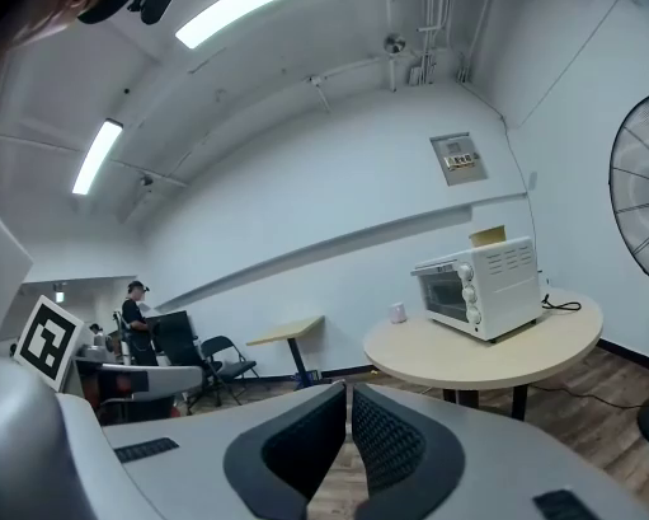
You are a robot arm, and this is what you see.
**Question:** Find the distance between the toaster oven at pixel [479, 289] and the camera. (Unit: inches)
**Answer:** 15.2in, roughly.

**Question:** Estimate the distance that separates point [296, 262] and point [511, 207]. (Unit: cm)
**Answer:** Approximately 229.3cm.

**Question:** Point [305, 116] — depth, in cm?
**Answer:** Somewhere near 210.0cm.

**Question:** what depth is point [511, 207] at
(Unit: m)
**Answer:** The depth is 1.350m.

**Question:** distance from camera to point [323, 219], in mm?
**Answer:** About 1921mm.

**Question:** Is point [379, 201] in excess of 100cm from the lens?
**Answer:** yes

